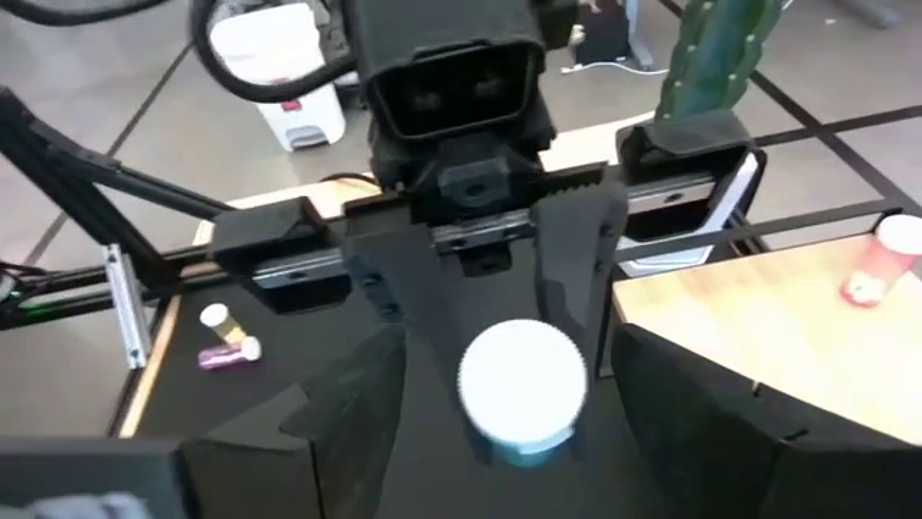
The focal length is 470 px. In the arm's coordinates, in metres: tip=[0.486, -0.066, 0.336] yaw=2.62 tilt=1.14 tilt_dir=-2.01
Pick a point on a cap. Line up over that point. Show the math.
Cap: at (522, 381)
Going straight down, the gripper lands at: (507, 341)
Error right in the image ~ 0.002 m
Error up in the image ~ -0.010 m
Image right, in the arm's axes = (cos(yaw), sin(yaw)) = (cos(2.62), sin(2.62)) = (-0.867, 0.498)
Image up, in the arm's axes = (-sin(yaw), cos(yaw)) = (-0.498, -0.867)
Move = error right * image right + error up * image up = 0.002 * (-0.867, 0.498) + (-0.010) * (-0.498, -0.867) = (0.003, 0.010) m
Goal = tip + move = (0.486, -0.066) + (0.003, 0.010) = (0.489, -0.056) m
Length of the move = sqrt(0.003**2 + 0.010**2) = 0.010 m
Lined up before the move (within 0.02 m)? 0.010 < 0.02, so yes
